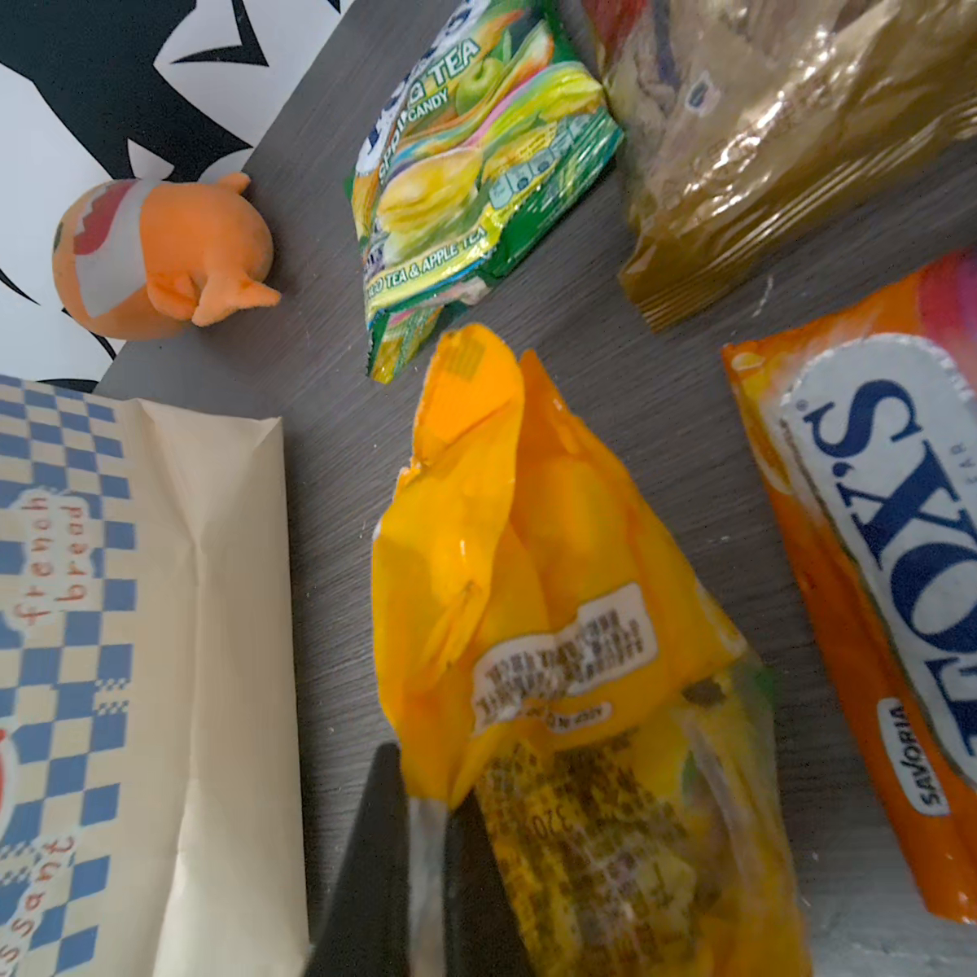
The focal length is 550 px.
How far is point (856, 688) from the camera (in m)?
0.139
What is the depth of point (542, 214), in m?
0.197
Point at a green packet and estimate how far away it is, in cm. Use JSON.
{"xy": [495, 137], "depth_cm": 22.1}
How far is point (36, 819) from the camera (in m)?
0.184
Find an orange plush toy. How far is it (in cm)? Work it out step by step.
Pixel: (164, 252)
Edge pixels: (54, 271), (271, 240)
Size in pixels = √((271 − 54)² + (271 − 240)²) = 219 px
Physical size ≈ 15.2 cm
Distance = focal length × physical size ÷ size in pixels = 550 × 15.2 ÷ 219 = 38.2 cm
